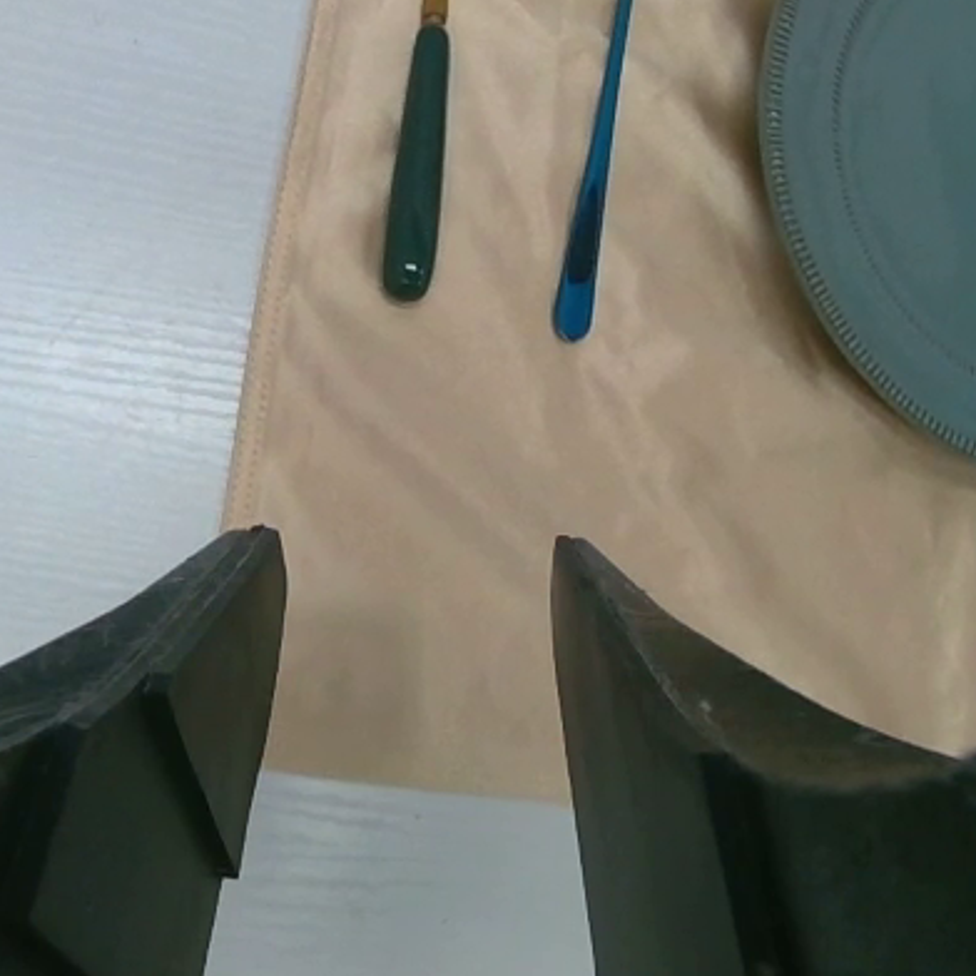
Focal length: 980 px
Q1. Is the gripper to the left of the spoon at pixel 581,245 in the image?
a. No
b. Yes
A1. b

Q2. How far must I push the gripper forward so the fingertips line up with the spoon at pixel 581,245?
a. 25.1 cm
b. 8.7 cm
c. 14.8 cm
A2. c

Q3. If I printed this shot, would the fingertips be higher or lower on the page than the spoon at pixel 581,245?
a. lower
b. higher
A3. a

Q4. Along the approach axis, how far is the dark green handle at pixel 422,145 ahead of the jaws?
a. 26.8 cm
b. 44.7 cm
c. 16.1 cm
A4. c

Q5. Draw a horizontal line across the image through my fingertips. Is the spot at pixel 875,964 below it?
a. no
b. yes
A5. b

